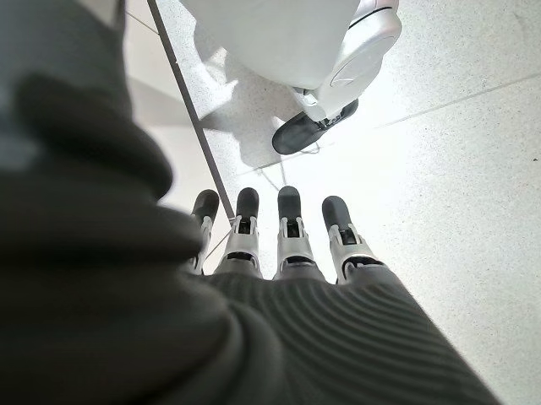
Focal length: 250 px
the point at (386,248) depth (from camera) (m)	0.506
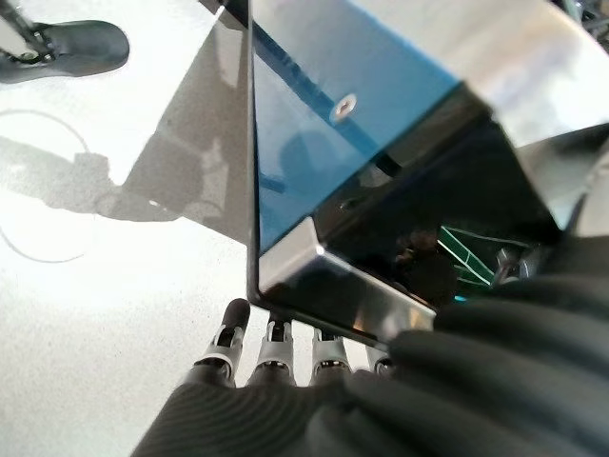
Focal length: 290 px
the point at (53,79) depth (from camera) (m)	0.346
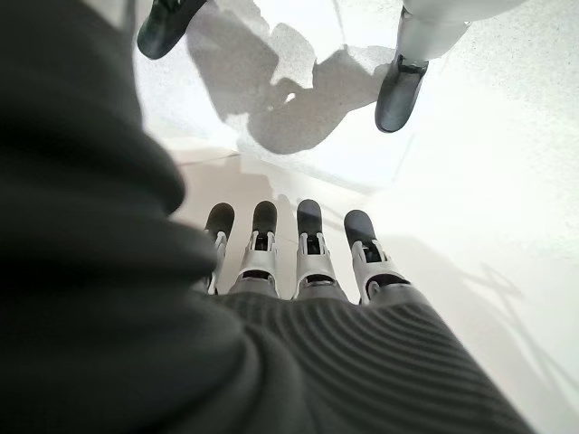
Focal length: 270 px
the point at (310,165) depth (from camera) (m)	0.520
